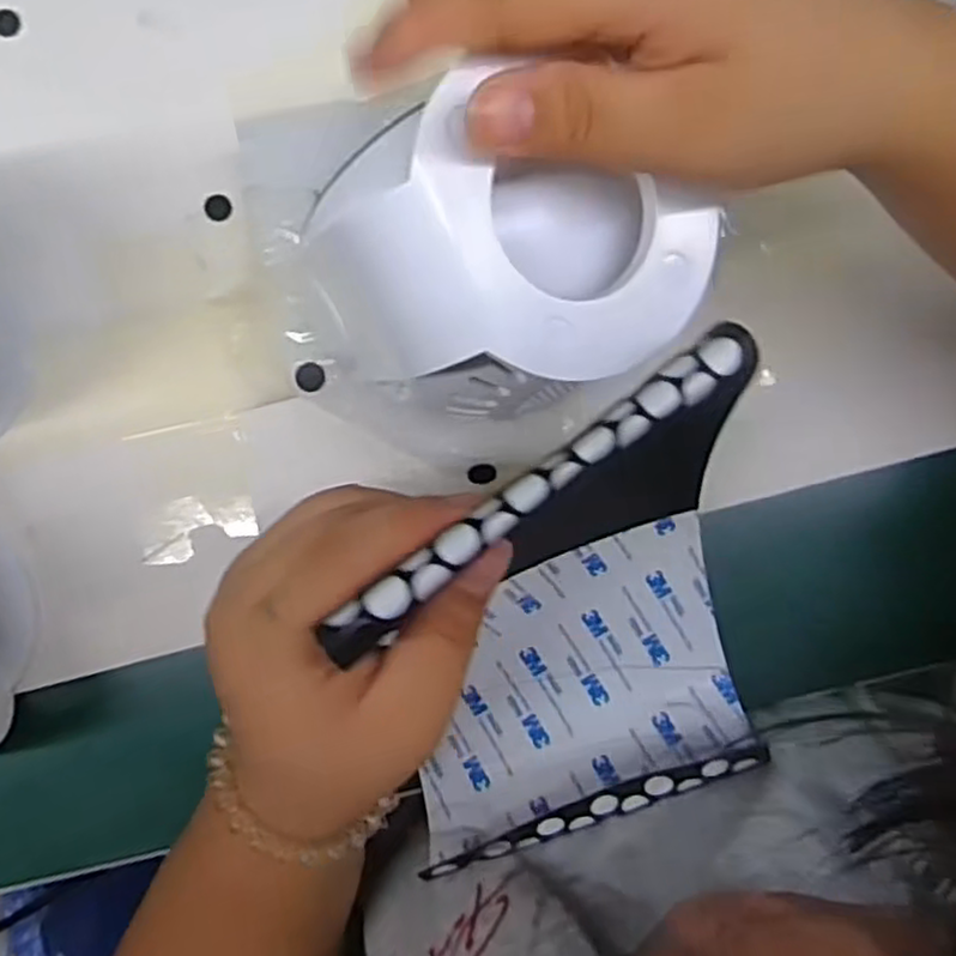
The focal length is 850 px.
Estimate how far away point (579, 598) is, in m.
0.222
